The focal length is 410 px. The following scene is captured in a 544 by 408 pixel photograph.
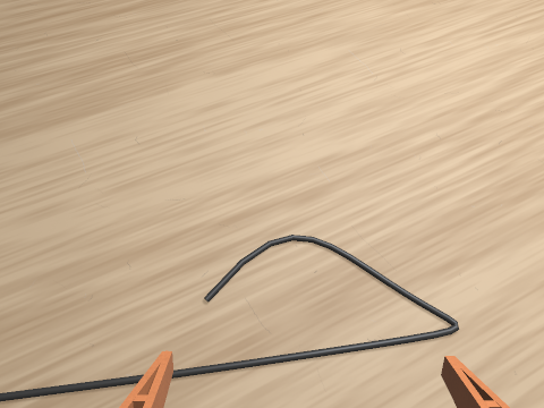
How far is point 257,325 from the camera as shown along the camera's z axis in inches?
8.84

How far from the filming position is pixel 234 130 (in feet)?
0.973

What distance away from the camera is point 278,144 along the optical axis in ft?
0.958

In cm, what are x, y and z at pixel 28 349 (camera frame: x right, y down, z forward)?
(-12.7, 7.6, 21.2)

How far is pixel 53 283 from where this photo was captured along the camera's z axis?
0.757 ft

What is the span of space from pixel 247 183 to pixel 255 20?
17.5cm

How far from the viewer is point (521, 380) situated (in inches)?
8.54

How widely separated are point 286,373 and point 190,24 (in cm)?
29.6

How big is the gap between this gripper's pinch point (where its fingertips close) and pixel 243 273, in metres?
0.096

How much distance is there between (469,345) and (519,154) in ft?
0.498

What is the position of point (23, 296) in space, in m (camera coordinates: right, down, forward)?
(-0.139, 0.052, 0.226)

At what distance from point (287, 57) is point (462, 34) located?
0.163m

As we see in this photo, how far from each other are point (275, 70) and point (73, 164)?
0.170 metres

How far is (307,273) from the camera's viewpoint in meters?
0.242

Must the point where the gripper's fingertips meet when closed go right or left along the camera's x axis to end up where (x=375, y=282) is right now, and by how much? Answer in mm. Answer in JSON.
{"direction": "right", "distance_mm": 48}

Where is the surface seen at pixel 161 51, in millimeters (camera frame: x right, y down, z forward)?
(-92, -127, 338)

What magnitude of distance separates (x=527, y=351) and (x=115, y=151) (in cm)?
28.0

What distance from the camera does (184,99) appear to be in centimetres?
31.1

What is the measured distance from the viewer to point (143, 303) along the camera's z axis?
228 mm

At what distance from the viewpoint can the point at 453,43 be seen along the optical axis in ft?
1.185
